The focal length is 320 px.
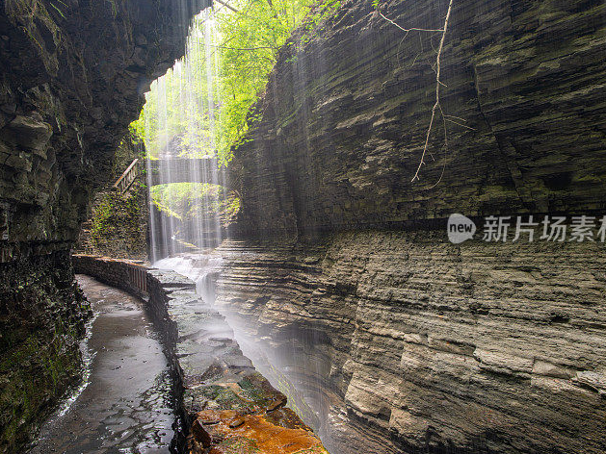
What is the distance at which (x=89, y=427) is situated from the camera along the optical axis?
3542 mm

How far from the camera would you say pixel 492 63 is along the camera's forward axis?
20.0ft

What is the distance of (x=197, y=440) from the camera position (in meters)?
2.11

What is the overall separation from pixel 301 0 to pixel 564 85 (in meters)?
9.81

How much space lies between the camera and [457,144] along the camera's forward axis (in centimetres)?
682

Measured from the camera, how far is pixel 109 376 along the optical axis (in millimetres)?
4782

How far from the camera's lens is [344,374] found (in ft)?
24.7

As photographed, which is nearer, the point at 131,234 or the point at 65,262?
the point at 65,262

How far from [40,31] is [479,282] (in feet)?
23.9

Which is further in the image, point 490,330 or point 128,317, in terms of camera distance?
point 128,317

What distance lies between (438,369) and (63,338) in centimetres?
621

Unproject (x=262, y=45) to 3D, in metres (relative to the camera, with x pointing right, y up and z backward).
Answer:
(-1.70, 7.35, -13.08)

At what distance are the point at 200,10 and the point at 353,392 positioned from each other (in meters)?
8.70

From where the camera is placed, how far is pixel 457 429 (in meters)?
5.33

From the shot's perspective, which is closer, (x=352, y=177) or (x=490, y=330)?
(x=490, y=330)

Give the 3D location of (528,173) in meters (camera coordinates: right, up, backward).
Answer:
(3.88, 0.93, -6.04)

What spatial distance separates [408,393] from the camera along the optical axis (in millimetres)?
6027

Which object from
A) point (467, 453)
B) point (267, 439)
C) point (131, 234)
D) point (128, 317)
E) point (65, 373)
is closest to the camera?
point (267, 439)

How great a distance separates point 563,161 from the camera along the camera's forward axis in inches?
225

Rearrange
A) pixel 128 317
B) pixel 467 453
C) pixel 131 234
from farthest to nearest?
pixel 131 234
pixel 128 317
pixel 467 453

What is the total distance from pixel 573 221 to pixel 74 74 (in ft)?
26.5

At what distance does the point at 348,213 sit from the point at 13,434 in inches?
312

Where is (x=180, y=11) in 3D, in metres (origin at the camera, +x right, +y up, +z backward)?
(-2.49, 4.35, -6.37)
